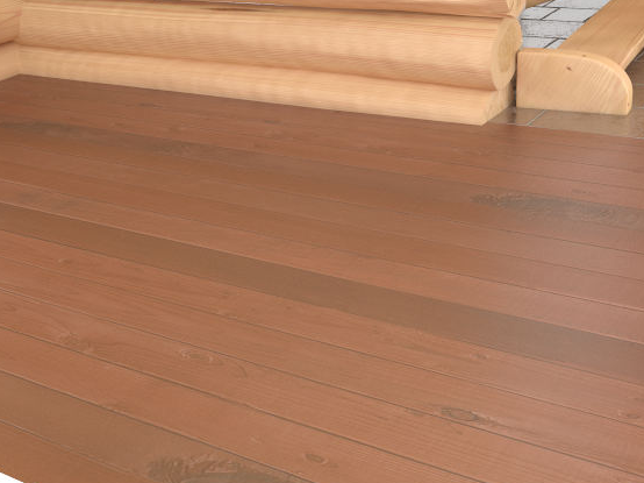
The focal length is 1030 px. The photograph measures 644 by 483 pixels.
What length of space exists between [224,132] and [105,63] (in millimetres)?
1368

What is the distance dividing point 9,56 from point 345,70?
2.34 meters

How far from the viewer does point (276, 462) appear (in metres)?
2.52

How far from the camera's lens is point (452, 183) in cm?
418

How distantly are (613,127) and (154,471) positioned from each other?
117 inches

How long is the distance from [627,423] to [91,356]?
1.49m

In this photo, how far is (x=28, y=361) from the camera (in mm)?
3015

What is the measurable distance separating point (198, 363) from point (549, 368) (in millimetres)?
973

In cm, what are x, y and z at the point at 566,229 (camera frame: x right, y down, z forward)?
(85, -4, 371)

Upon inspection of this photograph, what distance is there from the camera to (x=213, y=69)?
18.3ft

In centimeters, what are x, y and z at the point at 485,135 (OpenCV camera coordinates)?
(72, -47, 470)

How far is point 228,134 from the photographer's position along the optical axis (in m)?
4.92

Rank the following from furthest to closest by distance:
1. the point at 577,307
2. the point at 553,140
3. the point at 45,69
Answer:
the point at 45,69 > the point at 553,140 > the point at 577,307

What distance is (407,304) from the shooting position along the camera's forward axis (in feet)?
10.7

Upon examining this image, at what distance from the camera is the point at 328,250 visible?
12.0 ft

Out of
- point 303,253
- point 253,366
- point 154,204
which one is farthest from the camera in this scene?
point 154,204

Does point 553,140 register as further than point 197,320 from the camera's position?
Yes

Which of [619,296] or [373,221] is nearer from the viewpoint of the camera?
[619,296]

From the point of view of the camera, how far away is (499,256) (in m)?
3.54

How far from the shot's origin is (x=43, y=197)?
4.27 m

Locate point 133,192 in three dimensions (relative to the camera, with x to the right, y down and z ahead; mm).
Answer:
(-792, -205, 4270)

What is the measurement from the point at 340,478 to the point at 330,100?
9.84 feet

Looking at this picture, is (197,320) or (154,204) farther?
(154,204)
